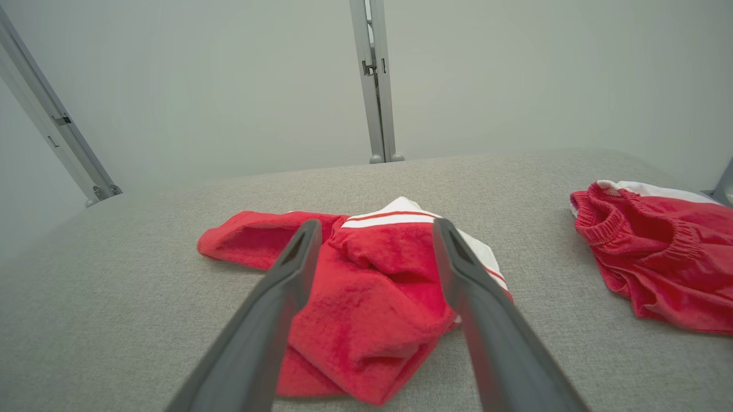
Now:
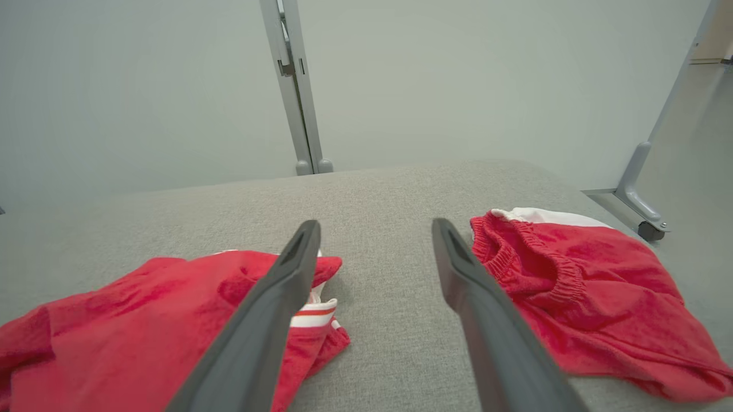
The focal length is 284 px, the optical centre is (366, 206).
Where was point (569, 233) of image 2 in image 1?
[678, 205]
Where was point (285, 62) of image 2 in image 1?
[368, 62]
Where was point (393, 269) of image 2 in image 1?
[494, 235]
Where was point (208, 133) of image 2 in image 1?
[295, 128]
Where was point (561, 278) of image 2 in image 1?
[678, 236]
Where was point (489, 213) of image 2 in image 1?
[594, 184]
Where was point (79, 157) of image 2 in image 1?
[187, 148]
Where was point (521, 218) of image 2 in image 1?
[628, 189]
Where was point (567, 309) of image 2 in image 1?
[682, 268]
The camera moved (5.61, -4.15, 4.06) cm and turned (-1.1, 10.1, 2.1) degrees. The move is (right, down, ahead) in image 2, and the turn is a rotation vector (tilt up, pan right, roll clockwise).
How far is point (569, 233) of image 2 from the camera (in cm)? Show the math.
Match in image 1: (678, 205)
Lens distortion: too large to triangulate
Depth ≈ 26.1 cm
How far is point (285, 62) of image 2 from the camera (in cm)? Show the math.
Match in image 1: (368, 62)
Lens distortion: small
Without the rotation = (368, 62) rotated by (1.1, -10.1, -2.1) degrees = (312, 54)
Shift in x = 312 - 285 = 27 px
Pixels from centre = 312 - 366 = -54 px
Depth = (focal length · move right - pixels from centre · move ahead) / shift = (284 · 5.61 - (-54) · 4.06) / 27 = (1593.24 - (-219.24)) / 27 = 1812.48 / 27 = 67.1 cm
